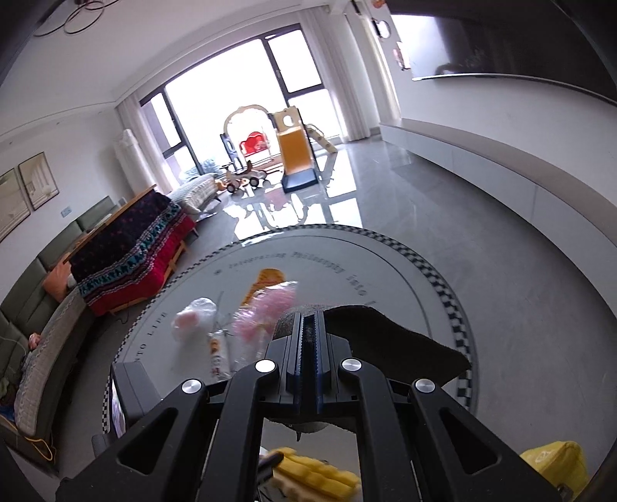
- Looking at this photo, what's the depth of pixel (262,400)? I need it in m.
- 0.068 m
- How far does pixel (261,137) lie from the point of view of this shot? I need it in m.
- 2.948 m
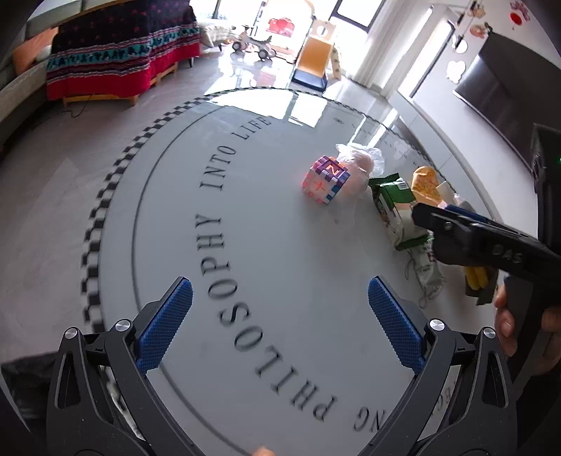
- Looking at this photo, what's the depth of pixel (214,151)? I need it in m.
- 0.249 m
- How far does pixel (380,304) lie from the point of view of this shot? I need it in m.
- 0.094 m
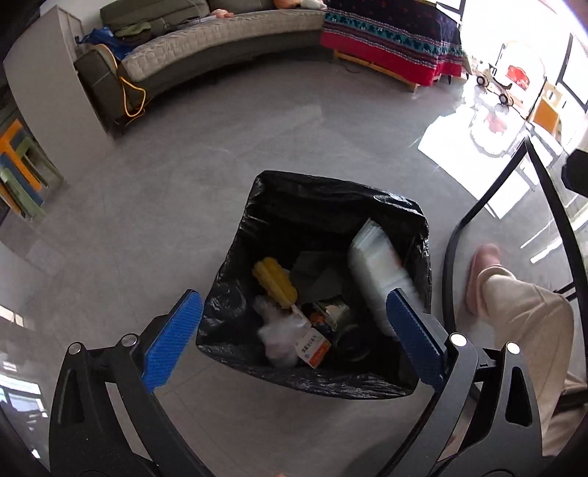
- Looking at this photo, what's the depth of pixel (106,300)? I need it in m.
- 0.500 m
- How far does pixel (414,335) lie from the point of view of this shot? I need it in m.
- 0.078 m
